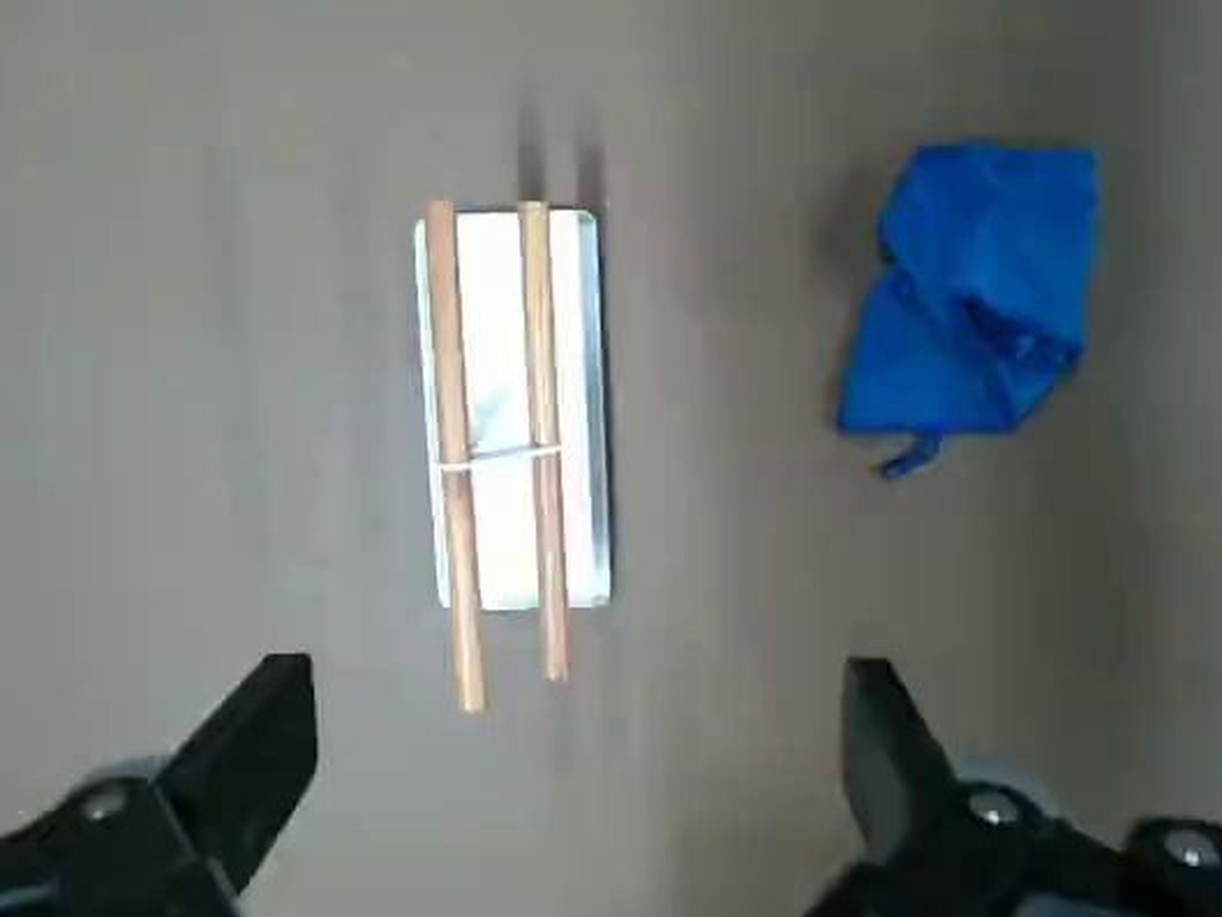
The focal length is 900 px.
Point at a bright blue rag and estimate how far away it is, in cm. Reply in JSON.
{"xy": [969, 333], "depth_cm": 53.1}
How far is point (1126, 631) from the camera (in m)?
0.564
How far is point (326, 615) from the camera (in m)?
0.551
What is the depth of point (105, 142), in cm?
51.2
